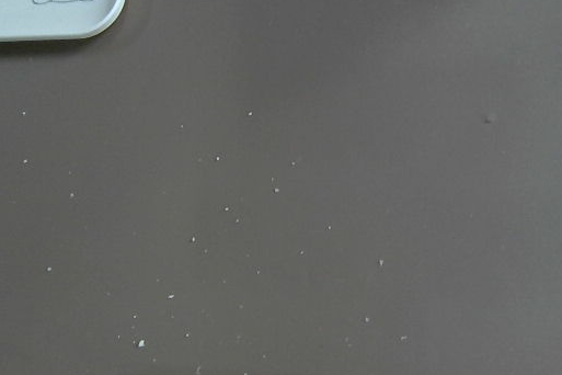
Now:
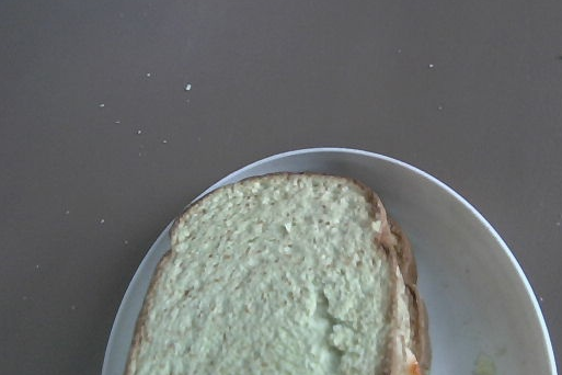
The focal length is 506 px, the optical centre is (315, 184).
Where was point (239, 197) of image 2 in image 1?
out of view
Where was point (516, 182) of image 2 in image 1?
[36, 351]
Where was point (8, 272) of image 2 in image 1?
out of view
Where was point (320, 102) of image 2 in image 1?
out of view
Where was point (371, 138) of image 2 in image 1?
out of view
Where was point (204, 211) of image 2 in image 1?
out of view
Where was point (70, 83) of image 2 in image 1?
out of view
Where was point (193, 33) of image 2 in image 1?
out of view
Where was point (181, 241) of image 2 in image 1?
out of view
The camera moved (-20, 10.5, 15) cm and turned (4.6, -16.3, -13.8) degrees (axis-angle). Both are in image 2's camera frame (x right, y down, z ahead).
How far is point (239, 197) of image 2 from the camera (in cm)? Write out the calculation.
In image 1: out of view, so can't triangulate
Depth ≈ 22.7 cm
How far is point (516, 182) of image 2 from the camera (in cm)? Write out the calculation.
In image 1: (36, 351)
Lens distortion: small
Corrected for the turn = (36, 351) rotated by (-4.6, 16.3, 13.8) degrees = (165, 326)
Parallax in x = 165 - 516 = -351 px
Pixels from centre = 165 - 315 = -150 px
Depth = (focal length * move right - pixels from centre * move ahead) / parallax = (506 * (-20) - (-150) * 15) / (-351) = (-10120 - (-2250)) / (-351) = -7870 / (-351) = 22.4 cm
